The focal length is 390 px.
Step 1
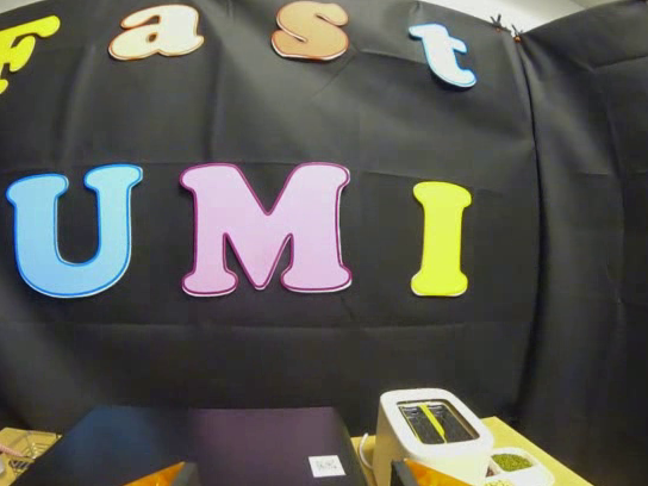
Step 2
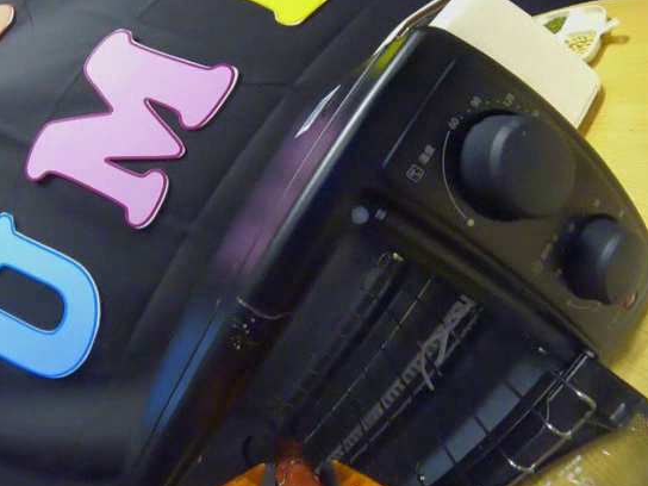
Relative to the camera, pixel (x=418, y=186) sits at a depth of 10.9cm.
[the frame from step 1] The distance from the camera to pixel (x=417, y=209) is 89.5cm.
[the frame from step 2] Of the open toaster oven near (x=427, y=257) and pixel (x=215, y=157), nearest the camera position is the open toaster oven near (x=427, y=257).
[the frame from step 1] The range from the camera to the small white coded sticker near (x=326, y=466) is 28.2cm.
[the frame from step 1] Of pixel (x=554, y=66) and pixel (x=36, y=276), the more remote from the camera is pixel (x=554, y=66).
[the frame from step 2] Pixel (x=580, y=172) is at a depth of 11.8cm.
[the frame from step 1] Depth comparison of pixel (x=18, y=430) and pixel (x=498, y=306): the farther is pixel (x=498, y=306).
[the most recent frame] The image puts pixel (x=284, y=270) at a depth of 10.5cm.
